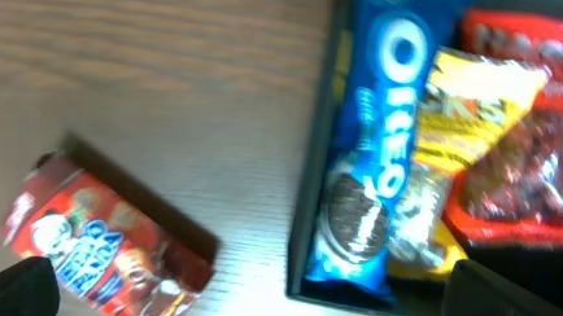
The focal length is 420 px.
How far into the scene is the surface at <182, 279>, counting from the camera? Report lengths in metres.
0.279 metres, roughly.

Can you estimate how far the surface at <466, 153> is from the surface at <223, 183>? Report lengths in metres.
Roughly 0.162 metres.

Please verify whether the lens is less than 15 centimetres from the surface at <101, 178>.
no

